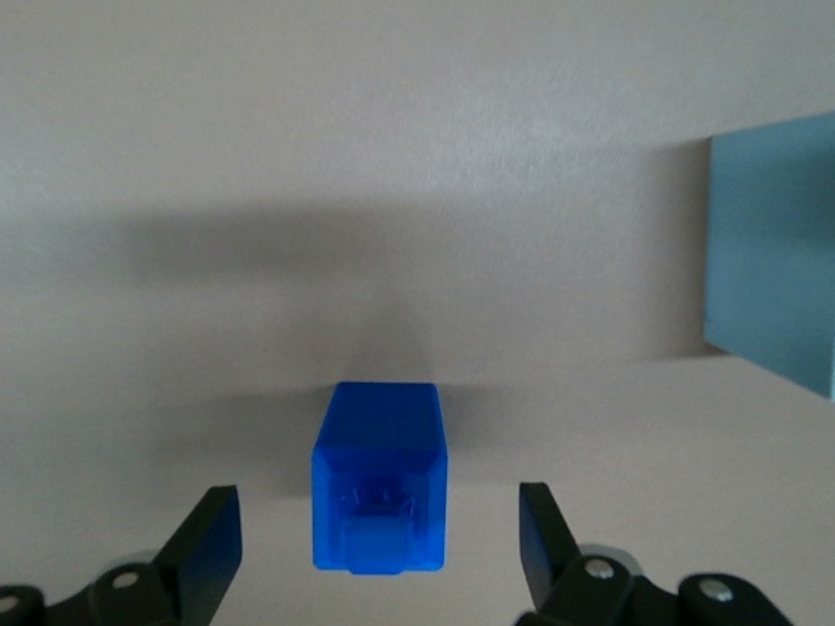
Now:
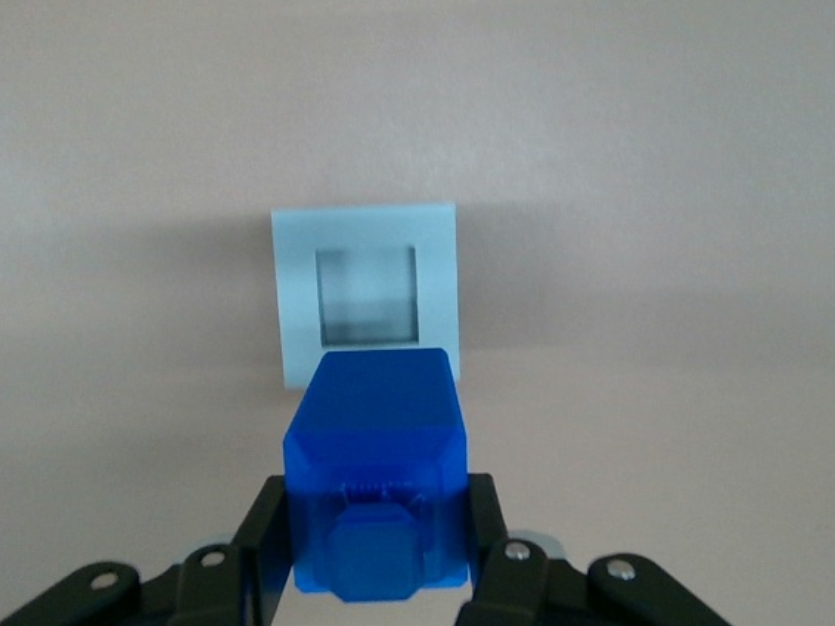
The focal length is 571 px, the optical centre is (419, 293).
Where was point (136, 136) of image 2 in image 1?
[480, 24]
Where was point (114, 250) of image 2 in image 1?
[434, 195]
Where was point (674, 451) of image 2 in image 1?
out of view
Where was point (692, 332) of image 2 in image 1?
out of view
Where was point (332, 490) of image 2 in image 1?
moved
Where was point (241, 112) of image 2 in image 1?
out of view
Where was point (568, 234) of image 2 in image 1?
out of view
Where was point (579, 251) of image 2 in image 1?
out of view
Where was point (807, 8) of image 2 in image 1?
out of view
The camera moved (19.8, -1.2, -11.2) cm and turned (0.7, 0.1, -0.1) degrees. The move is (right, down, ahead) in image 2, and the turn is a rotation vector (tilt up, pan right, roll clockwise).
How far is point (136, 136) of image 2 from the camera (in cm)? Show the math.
Match in image 1: (480, 24)
Lens distortion: small
Without the rotation = (480, 24) rotated by (-0.7, -0.1, 0.1) degrees = (479, 33)
Disparity in x = 479 - 136 = 343 px
Pixels from centre = 479 - 419 = 60 px
Depth = (focal length * move right - pixels from centre * move ahead) / disparity = (571 * 19.8 - 60 * (-11.2)) / 343 = (11305.8 - (-672)) / 343 = 11977.8 / 343 = 34.9 cm
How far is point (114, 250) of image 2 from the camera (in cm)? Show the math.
Match in image 1: (434, 195)
Lens distortion: small
Without the rotation = (434, 195) rotated by (-0.7, -0.1, 0.1) degrees = (433, 202)
Disparity in x = 433 - 114 = 319 px
Pixels from centre = 433 - 419 = 14 px
Depth = (focal length * move right - pixels from centre * move ahead) / disparity = (571 * 19.8 - 14 * (-11.2)) / 319 = (11305.8 - (-156.8)) / 319 = 11462.6 / 319 = 35.9 cm
